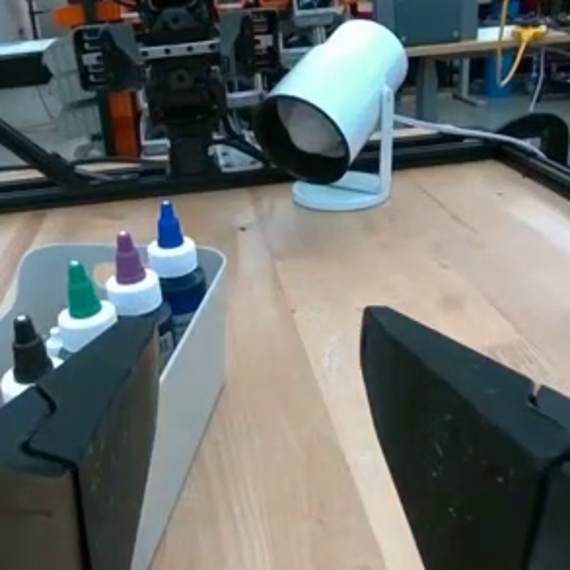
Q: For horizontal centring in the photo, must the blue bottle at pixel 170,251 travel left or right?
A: right
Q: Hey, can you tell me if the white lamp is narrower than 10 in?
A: yep
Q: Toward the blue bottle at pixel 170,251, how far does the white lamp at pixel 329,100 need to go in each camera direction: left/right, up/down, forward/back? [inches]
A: 5.0 in left, then 4.8 in down, then 8.5 in back
